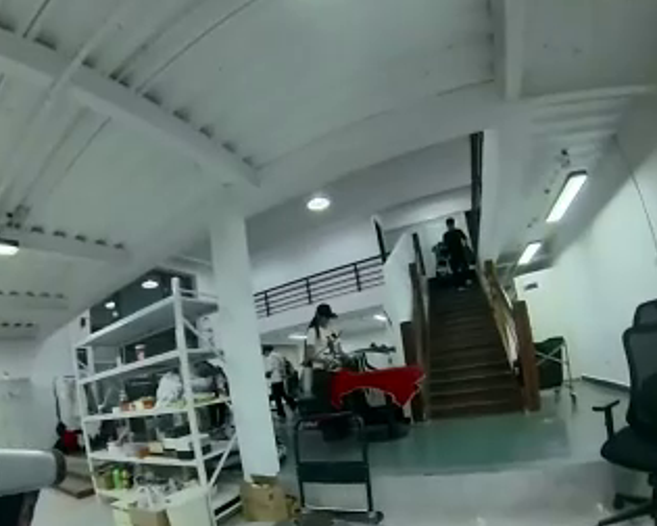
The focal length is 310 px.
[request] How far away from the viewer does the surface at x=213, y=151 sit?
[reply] about 2.320 m
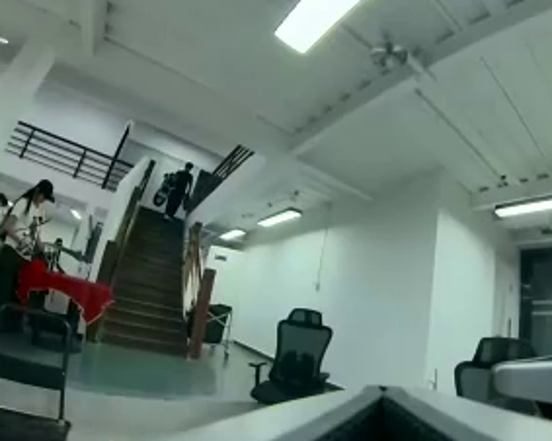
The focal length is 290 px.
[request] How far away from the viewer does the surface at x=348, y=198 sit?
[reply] about 4.127 m
